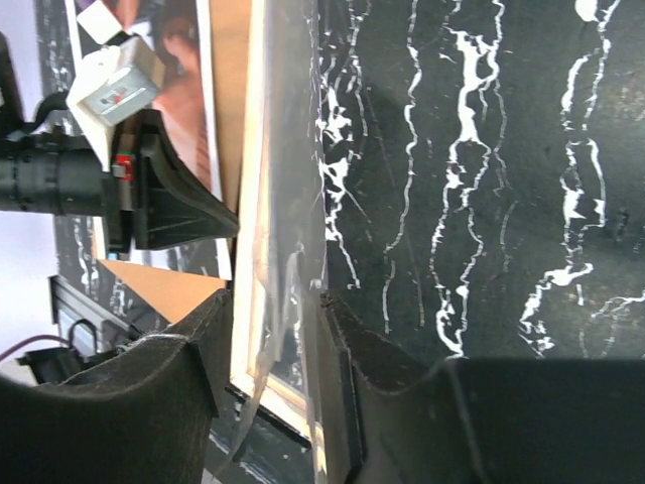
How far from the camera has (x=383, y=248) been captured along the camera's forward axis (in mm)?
313

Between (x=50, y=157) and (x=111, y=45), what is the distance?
0.283ft

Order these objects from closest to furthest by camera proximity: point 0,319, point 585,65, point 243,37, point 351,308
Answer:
point 585,65, point 351,308, point 243,37, point 0,319

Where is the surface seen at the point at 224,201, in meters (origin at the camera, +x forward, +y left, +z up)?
(0.413, 0.094, 0.039)

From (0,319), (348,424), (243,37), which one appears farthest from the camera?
(0,319)

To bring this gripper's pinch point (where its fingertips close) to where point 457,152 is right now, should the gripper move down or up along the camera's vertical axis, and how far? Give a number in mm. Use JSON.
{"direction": "up", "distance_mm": 73}

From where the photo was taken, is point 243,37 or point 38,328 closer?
point 243,37

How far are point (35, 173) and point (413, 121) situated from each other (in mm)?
251

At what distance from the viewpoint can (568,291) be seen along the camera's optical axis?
242 mm

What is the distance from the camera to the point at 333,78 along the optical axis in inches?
12.54

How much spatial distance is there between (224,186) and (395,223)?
0.182 metres

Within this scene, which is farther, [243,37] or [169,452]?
[243,37]

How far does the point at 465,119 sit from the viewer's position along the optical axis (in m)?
0.264

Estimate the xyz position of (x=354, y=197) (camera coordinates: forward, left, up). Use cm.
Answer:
(32.2, -2.3, 3.3)

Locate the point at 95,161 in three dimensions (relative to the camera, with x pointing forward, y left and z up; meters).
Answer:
(0.285, 0.154, 0.054)

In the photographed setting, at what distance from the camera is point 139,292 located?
21.80 inches

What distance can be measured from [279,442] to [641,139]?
372mm

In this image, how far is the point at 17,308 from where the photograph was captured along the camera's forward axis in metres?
0.728

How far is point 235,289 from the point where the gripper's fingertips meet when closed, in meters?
0.282

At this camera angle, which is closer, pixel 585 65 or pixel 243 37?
pixel 585 65

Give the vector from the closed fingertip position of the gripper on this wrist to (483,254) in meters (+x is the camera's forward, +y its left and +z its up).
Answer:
(0.121, -0.114, 0.012)

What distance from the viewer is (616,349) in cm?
23.2

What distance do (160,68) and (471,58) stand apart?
0.185m

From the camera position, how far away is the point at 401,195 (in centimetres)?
29.8

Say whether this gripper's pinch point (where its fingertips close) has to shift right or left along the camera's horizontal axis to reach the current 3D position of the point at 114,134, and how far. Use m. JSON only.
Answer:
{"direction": "left", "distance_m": 0.116}

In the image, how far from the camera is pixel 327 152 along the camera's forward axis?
332 mm

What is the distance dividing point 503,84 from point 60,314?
2.663ft
